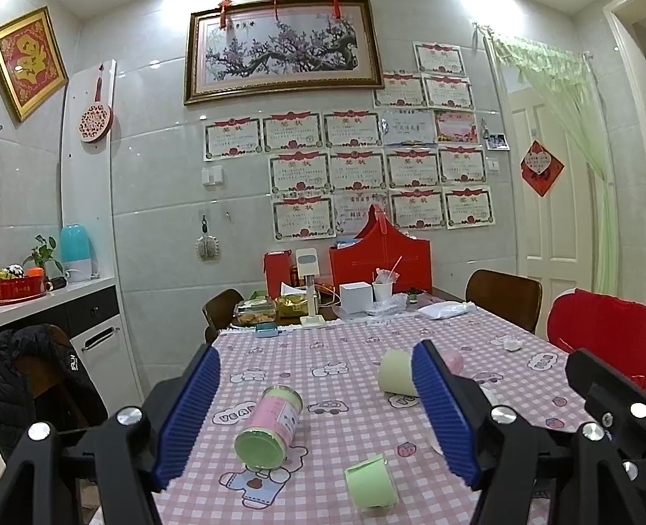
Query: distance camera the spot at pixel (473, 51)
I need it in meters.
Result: ~1.477 meters
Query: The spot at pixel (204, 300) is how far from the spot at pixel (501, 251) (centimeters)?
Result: ~151.5 centimeters
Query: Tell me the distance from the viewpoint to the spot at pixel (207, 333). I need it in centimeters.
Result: ~104.6 centimeters
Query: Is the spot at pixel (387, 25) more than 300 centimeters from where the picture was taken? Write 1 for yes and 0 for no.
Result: 0
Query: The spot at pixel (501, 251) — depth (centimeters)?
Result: ~159.7 centimeters
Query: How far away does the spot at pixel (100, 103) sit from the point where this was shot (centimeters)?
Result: ~131.5 centimeters
